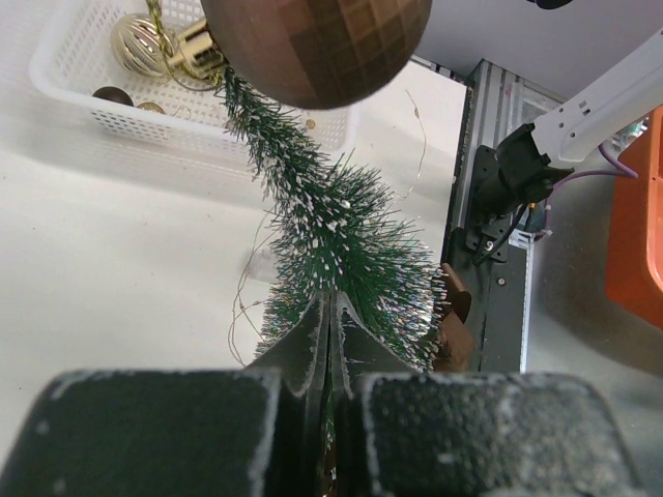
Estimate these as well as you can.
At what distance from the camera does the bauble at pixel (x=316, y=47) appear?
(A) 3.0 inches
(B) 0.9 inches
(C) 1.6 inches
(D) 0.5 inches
(A) 3.0 inches

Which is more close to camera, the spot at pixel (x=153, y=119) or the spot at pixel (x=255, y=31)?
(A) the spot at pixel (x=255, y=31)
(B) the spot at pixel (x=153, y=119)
(A) the spot at pixel (x=255, y=31)

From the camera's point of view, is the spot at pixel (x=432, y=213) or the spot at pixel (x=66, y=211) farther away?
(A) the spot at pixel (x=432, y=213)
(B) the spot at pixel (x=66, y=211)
(A) the spot at pixel (x=432, y=213)

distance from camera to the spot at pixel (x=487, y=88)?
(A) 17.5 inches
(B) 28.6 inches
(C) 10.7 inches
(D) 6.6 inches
(B) 28.6 inches

